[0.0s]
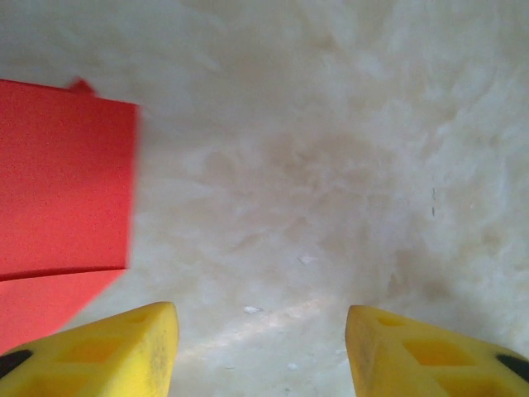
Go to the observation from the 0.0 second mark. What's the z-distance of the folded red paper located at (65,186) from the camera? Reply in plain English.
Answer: Roughly 18.9 cm from the viewpoint.
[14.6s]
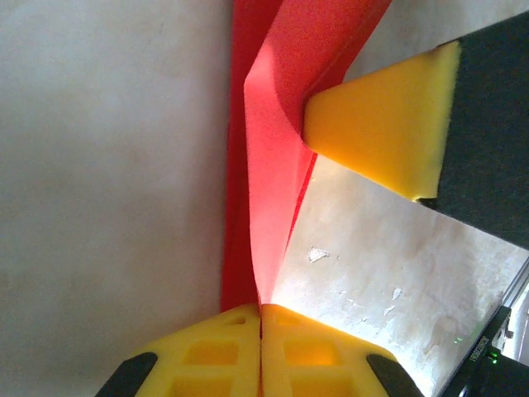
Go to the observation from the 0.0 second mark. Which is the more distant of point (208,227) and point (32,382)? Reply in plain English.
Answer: Probably point (208,227).
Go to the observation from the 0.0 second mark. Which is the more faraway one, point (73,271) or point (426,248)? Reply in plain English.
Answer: I think point (426,248).
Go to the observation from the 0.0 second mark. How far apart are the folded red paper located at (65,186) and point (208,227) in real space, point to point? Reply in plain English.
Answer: Straight line: 8.8 cm.
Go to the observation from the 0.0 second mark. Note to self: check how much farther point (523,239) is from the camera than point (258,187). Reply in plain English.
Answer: Approximately 6.7 cm.
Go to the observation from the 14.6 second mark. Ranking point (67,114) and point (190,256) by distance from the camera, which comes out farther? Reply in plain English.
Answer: Point (190,256) is the farther one.
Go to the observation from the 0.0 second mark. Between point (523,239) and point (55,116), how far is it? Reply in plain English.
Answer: Close to 37.8 cm.
